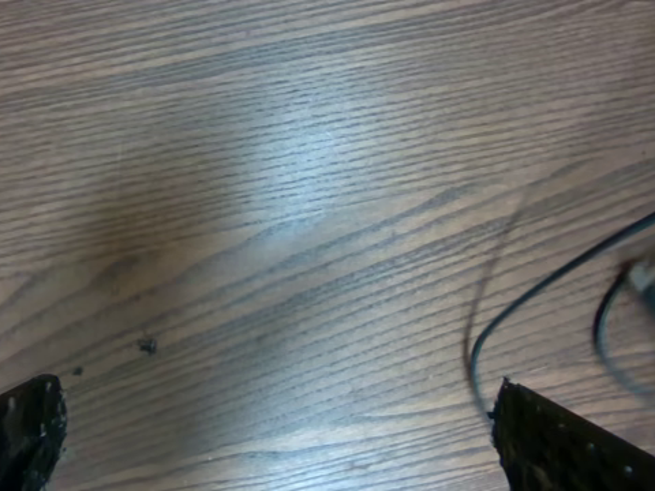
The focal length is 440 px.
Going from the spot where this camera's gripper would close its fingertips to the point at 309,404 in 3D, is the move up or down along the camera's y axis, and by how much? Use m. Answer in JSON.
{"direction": "down", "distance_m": 0.058}

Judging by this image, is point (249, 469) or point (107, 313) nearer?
point (107, 313)

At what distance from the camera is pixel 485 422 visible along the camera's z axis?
0.278 meters

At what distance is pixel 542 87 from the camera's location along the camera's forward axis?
10.24 inches

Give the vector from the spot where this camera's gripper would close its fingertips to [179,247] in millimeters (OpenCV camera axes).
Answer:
(-69, -33, 136)

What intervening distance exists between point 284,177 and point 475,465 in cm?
21.1

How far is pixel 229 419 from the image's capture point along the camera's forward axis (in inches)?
9.73

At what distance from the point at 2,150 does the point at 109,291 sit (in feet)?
0.292

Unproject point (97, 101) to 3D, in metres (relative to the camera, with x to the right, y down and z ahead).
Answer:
(-0.117, -0.073, 0.215)

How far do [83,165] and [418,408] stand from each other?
23.1cm

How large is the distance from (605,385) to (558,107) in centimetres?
17.3

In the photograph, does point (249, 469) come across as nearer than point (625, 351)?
Yes

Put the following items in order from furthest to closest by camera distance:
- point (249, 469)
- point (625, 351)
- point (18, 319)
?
point (625, 351) > point (249, 469) > point (18, 319)

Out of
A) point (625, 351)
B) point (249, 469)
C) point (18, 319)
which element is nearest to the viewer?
point (18, 319)

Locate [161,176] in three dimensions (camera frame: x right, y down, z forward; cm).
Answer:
(-8.7, -3.6, 22.5)

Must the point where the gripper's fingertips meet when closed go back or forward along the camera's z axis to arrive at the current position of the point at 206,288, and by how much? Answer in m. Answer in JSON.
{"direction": "forward", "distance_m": 0.142}

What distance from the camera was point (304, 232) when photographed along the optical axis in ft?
0.798

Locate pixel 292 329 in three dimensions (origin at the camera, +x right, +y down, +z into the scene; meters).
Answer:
(-0.020, 0.047, 0.248)

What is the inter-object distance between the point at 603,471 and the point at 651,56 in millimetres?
286

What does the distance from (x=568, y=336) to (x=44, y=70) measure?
329 mm

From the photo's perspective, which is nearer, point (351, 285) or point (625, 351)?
point (351, 285)

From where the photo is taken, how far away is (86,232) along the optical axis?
0.221 m

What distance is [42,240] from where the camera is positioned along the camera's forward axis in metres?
0.217

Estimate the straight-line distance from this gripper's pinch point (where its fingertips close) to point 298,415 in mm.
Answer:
173

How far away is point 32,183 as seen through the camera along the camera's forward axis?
0.213 metres

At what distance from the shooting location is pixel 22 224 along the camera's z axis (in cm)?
21.4

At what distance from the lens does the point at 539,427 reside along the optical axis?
84 millimetres
